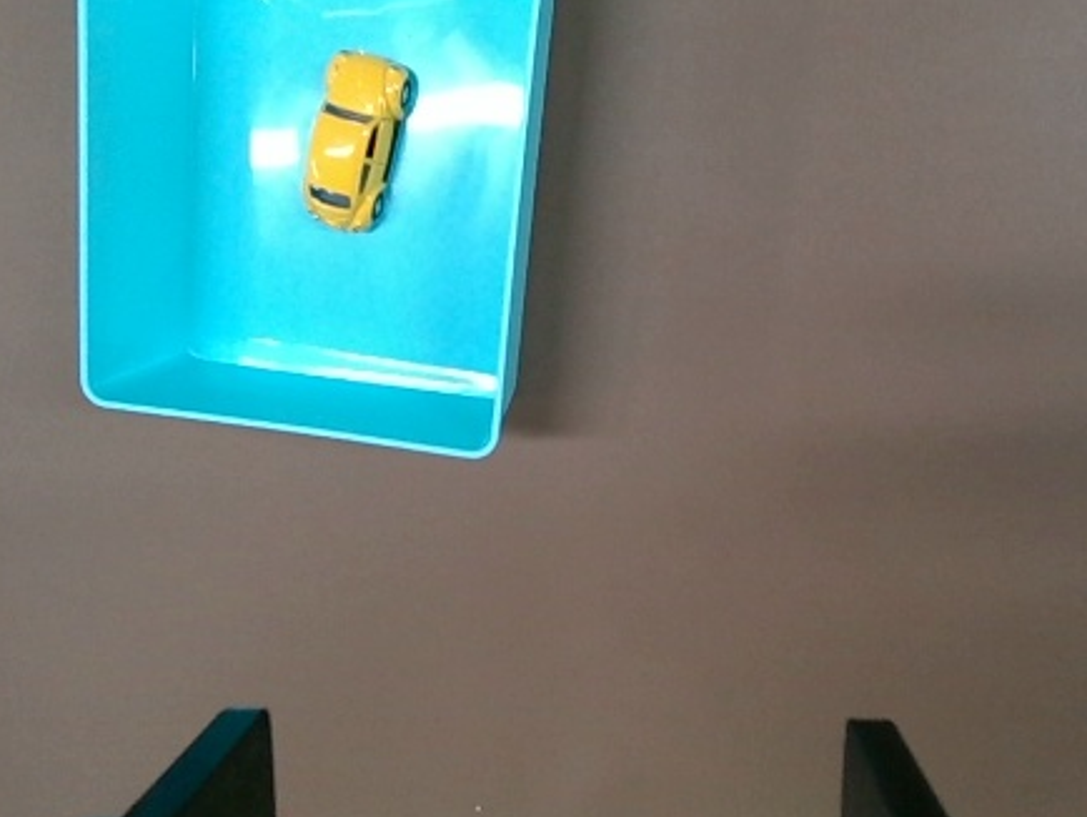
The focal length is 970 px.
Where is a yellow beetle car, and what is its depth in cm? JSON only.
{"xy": [366, 106], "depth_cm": 56.6}
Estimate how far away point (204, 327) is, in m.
0.632
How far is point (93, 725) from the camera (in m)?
0.703
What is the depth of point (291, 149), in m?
0.605
